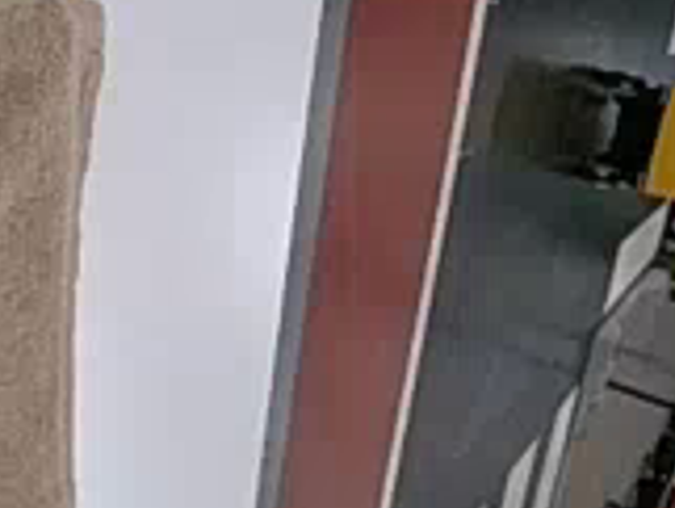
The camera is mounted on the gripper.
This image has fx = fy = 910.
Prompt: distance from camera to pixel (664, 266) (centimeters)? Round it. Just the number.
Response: 852

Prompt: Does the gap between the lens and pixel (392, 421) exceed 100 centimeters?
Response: Yes

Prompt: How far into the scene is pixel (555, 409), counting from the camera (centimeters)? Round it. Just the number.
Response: 627

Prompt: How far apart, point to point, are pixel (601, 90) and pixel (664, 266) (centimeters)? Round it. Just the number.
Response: 414

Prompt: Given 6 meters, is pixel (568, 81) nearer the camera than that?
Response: Yes

